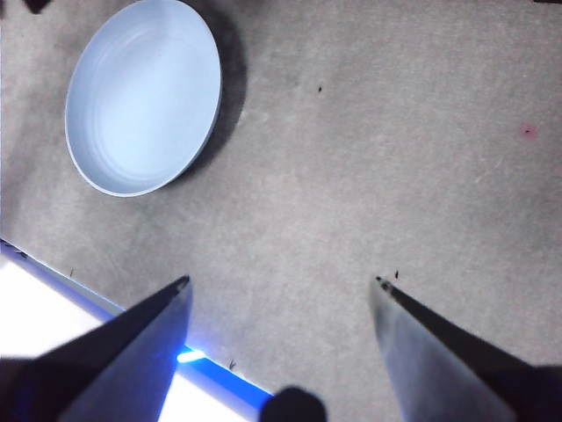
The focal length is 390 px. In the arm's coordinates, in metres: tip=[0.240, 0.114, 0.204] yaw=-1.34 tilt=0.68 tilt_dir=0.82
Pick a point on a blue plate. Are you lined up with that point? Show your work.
Blue plate: at (145, 98)
Where the gripper would land, going straight down: (391, 293)
Offset right in the image ≈ -0.243 m
Offset up in the image ≈ 0.193 m
Image right, in the arm's axes = (cos(yaw), sin(yaw)) = (cos(-1.34), sin(-1.34)) = (0.229, -0.973)
Image up, in the arm's axes = (-sin(yaw), cos(yaw)) = (0.973, 0.229)
Move = offset right * image right + offset up * image up = -0.243 * (0.229, -0.973) + 0.193 * (0.973, 0.229) = (0.132, 0.281) m
Goal = tip + move = (0.240, 0.114) + (0.132, 0.281) = (0.372, 0.395) m
Length of the move = sqrt(0.132^2 + 0.281^2) = 0.310 m
Lined up (within 0.02 m)? 0.310 >= 0.02, so no
